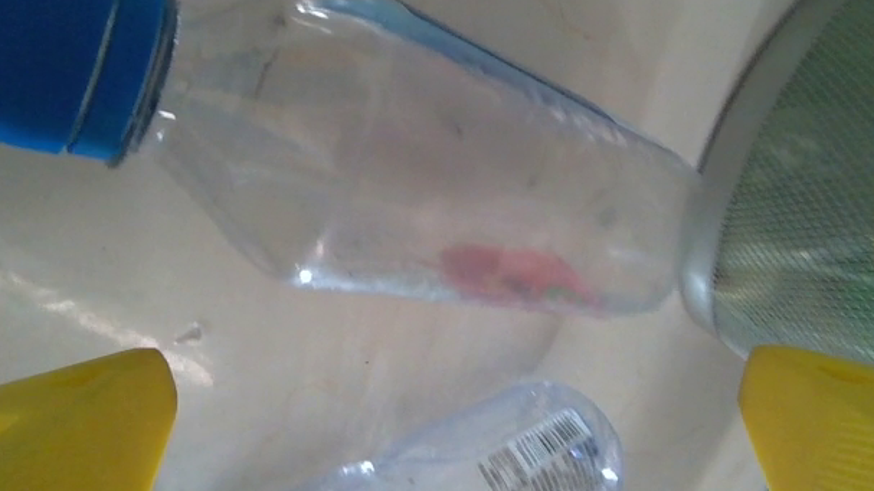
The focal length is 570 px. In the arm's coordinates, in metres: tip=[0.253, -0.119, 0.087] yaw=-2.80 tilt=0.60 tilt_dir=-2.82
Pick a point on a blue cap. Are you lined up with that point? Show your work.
Blue cap: pixel (52, 43)
Spot straight below the gripper: (298, 204)
Offset right in the image ≈ -0.040 m
Offset up in the image ≈ 0.054 m
Image right, in the arm's axes = (cos(yaw), sin(yaw)) = (cos(-2.80), sin(-2.80)) = (-0.942, -0.335)
Image up, in the arm's axes = (-sin(yaw), cos(yaw)) = (0.335, -0.942)
Move = offset right · image right + offset up · image up = -0.040 · (-0.942, -0.335) + 0.054 · (0.335, -0.942) = (0.056, -0.037) m
Target = tip + move = (0.253, -0.119) + (0.056, -0.037) = (0.309, -0.156) m
Length of the move = √(0.056² + (-0.037)²) = 0.067 m
Lined up (within 0.02 m)? 0.067 ≥ 0.02, so no
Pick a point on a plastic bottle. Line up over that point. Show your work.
Plastic bottle: pixel (516, 460)
Spot straight below the gripper: (298, 204)
Offset right in the image ≈ 0.048 m
Offset up in the image ≈ -0.100 m
Image right, in the arm's axes = (cos(yaw), sin(yaw)) = (cos(-2.80), sin(-2.80)) = (-0.942, -0.335)
Image up, in the arm's axes = (-sin(yaw), cos(yaw)) = (0.335, -0.942)
Move = offset right · image right + offset up · image up = 0.048 · (-0.942, -0.335) + (-0.100) · (0.335, -0.942) = (-0.079, 0.078) m
Target = tip + move = (0.253, -0.119) + (-0.079, 0.078) = (0.174, -0.041) m
Length of the move = √((-0.079)² + 0.078²) = 0.111 m
Lined up before moving (within 0.02 m)? 0.111 ≥ 0.02, so no
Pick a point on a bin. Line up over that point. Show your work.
Bin: pixel (804, 195)
Spot straight below the gripper: (298, 204)
Offset right in the image ≈ 0.166 m
Offset up in the image ≈ -0.031 m
Image right, in the arm's axes = (cos(yaw), sin(yaw)) = (cos(-2.80), sin(-2.80)) = (-0.942, -0.335)
Image up, in the arm's axes = (-sin(yaw), cos(yaw)) = (0.335, -0.942)
Move = offset right · image right + offset up · image up = 0.166 · (-0.942, -0.335) + (-0.031) · (0.335, -0.942) = (-0.167, -0.026) m
Target = tip + move = (0.253, -0.119) + (-0.167, -0.026) = (0.086, -0.145) m
Length of the move = √((-0.167)² + (-0.026)²) = 0.169 m
Lined up before moving (within 0.02 m)? 0.169 ≥ 0.02, so no
